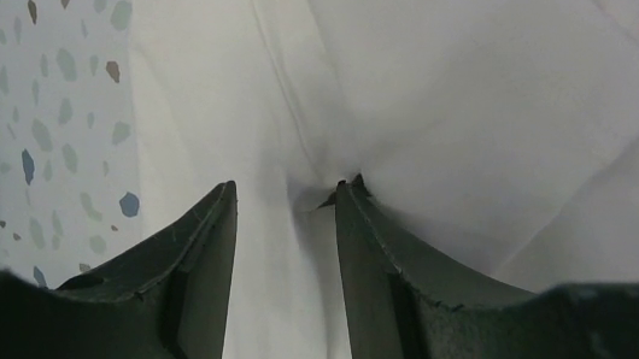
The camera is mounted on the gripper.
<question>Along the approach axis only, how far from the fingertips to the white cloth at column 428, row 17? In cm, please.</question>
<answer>about 3.0 cm</answer>
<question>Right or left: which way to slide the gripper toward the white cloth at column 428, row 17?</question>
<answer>right</answer>
